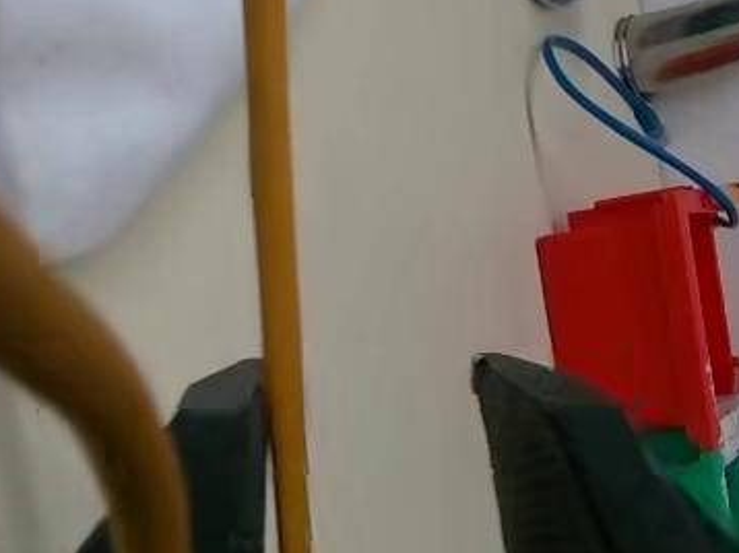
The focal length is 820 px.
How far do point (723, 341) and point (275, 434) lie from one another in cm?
51.5

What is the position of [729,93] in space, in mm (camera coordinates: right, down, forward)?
(249, -126, 593)

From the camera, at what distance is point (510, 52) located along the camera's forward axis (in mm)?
452

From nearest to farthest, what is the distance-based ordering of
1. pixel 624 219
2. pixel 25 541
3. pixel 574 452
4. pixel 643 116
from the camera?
pixel 574 452 → pixel 25 541 → pixel 624 219 → pixel 643 116

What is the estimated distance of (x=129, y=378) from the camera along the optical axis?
0.228ft

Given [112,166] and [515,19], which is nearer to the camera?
[112,166]

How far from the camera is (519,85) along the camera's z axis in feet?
1.495

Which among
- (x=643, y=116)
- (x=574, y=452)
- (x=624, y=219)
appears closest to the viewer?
(x=574, y=452)

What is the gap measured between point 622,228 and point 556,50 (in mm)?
131

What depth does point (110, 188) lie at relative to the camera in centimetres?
21.7

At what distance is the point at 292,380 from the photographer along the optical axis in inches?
3.74

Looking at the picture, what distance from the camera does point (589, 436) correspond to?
73 mm

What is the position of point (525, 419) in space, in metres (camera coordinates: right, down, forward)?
(0.015, 0.014, 0.083)

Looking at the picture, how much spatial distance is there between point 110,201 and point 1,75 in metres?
0.042

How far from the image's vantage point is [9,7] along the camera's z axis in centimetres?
19.5

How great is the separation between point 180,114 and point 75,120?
0.125ft

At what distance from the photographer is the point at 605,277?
1.430ft

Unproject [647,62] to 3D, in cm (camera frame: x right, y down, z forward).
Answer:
(18.6, -14.3, 57.2)

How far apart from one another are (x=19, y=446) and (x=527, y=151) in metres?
0.333

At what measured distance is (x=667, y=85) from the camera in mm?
574

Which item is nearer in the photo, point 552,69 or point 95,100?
point 95,100

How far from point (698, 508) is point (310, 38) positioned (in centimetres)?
27.0

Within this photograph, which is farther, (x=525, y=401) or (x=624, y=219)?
(x=624, y=219)
